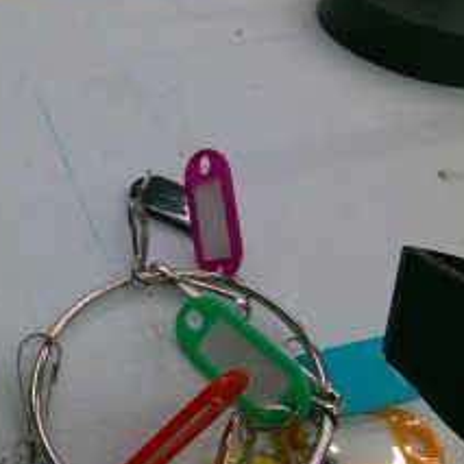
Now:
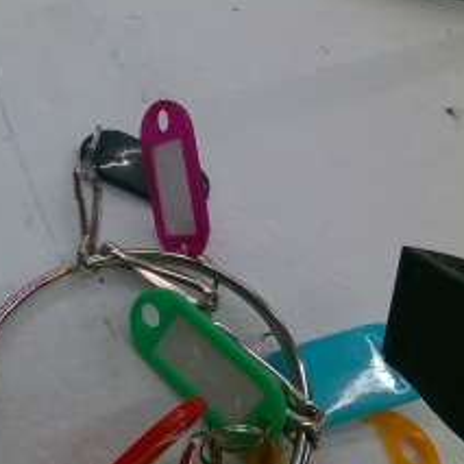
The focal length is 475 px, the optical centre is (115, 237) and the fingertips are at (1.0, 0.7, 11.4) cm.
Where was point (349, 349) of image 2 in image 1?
[359, 356]
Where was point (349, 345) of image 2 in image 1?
[359, 353]
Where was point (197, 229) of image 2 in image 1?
[232, 254]
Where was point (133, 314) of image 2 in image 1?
[179, 320]
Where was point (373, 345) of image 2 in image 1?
[380, 352]
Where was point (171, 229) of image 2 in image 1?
[208, 255]
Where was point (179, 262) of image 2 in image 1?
[217, 281]
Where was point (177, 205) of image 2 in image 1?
[215, 234]
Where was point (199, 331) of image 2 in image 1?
[236, 330]
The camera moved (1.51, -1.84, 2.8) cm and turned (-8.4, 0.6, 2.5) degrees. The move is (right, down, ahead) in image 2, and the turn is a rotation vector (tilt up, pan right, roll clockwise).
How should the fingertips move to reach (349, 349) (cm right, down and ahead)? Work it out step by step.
Same point in image 1: (359, 356)
Lens distortion: small
Without the rotation = (359, 356) rotated by (8.4, -0.6, -2.5) degrees = (350, 273)
Disparity in y = 273 - 349 = -76 px
Pixels from centre = 273 - 237 = 36 px
Depth = (focal length × move down - pixels from centre × move ahead) / disparity = (475 × (-1.84) - 36 × 2.8) / (-76) = (-874 - 100.8) / (-76) = -974.8 / (-76) = 12.8 cm
Right of the camera = (x - centre x) × depth / focal length = (349 - 115) × 12.8 / 475 = 6.3 cm
Down from the camera = (y - centre y) × depth / focal length = (349 - 237) × 12.8 / 475 = 3.0 cm
Offset = (right, down, depth) - fingertips = (6.3, 3.0, 12.8) - (1.0, 0.7, 11.4) = (5.3, 2.3, 1.4) cm
Is that point where the fingertips would close? no
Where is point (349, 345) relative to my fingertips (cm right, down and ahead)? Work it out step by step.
Same point in image 1: (359, 353)
Lens distortion: small
Without the rotation = (359, 353) rotated by (8.4, -0.6, -2.5) degrees = (350, 271)
Disparity in y = 271 - 345 = -74 px
Pixels from centre = 271 - 237 = 34 px
Depth = (focal length × move down - pixels from centre × move ahead) / disparity = (475 × (-1.84) - 34 × 2.8) / (-74) = (-874 - 95.2) / (-74) = -969.2 / (-74) = 13.1 cm
Right of the camera = (x - centre x) × depth / focal length = (349 - 115) × 13.1 / 475 = 6.5 cm
Down from the camera = (y - centre y) × depth / focal length = (345 - 237) × 13.1 / 475 = 3.0 cm
Offset = (right, down, depth) - fingertips = (6.5, 3.0, 13.1) - (1.0, 0.7, 11.4) = (5.5, 2.3, 1.7) cm
Is that point where the fingertips would close? no
